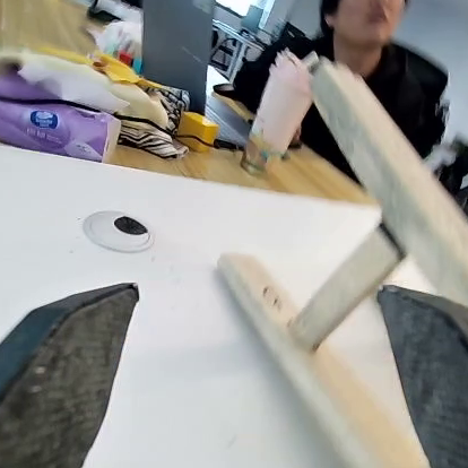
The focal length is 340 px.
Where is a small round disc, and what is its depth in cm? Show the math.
Location: (114, 230)
Endpoints: (86, 219), (151, 245)
Apparent size = √((151 - 86)² + (245 - 219)²) = 70 px
True size ≈ 6.1 cm
Distance from the camera = focal length · true size / apparent size = 340 · 6.1 / 70 = 29.6 cm
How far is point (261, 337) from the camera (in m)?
0.26
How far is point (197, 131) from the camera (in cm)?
55.5
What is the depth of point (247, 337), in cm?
25.6
